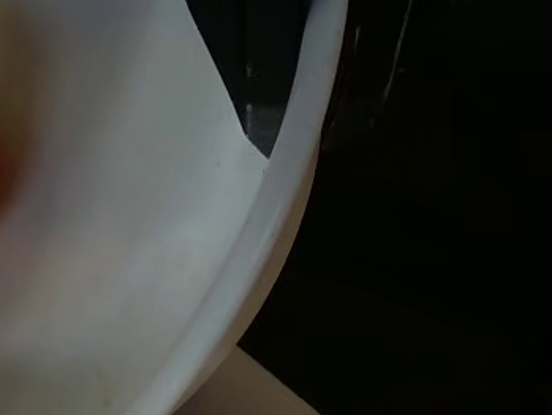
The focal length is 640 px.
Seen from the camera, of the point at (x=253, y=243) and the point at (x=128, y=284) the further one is the point at (x=128, y=284).
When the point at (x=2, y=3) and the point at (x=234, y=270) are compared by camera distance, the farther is the point at (x=2, y=3).
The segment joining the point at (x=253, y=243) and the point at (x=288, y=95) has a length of 0.7 inches.
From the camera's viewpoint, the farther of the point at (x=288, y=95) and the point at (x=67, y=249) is the point at (x=67, y=249).
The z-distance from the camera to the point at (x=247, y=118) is 3.2 inches.
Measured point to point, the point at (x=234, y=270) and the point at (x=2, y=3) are 4.8 inches apart.
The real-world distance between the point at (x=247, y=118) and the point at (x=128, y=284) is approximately 2.1 inches.
